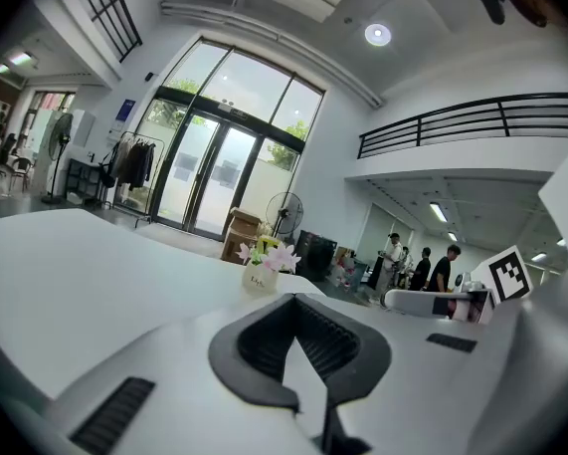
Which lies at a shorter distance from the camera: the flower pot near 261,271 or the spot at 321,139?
flower pot near 261,271
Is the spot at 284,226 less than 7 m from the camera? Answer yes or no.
yes
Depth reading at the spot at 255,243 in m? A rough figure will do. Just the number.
2.4
